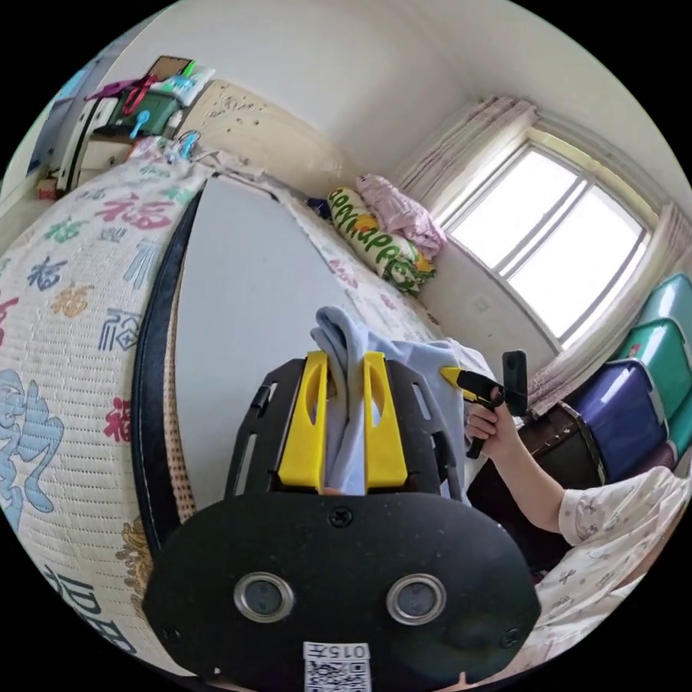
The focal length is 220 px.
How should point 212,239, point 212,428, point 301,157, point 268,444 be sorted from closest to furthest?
point 268,444 → point 212,428 → point 212,239 → point 301,157

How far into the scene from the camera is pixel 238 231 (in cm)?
67.8

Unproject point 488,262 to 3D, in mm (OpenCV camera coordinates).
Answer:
(1612, -943, 2023)

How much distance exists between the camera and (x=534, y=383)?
4.086 ft

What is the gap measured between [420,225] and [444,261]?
569 mm

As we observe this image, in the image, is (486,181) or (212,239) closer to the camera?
(212,239)

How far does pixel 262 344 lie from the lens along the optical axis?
0.409 metres

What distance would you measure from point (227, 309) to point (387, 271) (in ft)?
5.255

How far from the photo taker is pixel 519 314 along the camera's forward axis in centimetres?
153.3

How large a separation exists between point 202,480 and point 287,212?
156.1 centimetres

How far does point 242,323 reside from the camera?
410mm

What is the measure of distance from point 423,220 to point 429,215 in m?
0.211

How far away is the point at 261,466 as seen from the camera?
0.204ft

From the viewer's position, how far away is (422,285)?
7.222ft

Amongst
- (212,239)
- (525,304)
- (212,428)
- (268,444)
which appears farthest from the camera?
(525,304)

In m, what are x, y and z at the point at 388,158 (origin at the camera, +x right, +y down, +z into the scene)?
(0.584, -2.563, 2.248)

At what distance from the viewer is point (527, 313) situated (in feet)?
4.844

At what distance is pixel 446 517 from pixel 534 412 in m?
1.826

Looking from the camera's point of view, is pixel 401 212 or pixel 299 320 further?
pixel 401 212

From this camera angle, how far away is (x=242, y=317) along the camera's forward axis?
0.421 meters

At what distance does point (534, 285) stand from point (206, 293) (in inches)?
103.09

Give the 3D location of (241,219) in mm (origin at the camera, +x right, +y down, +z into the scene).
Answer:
(-444, -536, 759)

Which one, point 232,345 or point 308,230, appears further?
point 308,230
